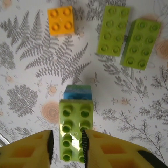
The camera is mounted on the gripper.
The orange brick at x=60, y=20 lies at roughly 17.0 cm from the camera.
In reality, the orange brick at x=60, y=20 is 3.1 cm wide.
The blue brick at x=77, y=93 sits 14.4 cm from the camera.
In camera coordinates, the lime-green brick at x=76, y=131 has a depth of 12.8 cm.
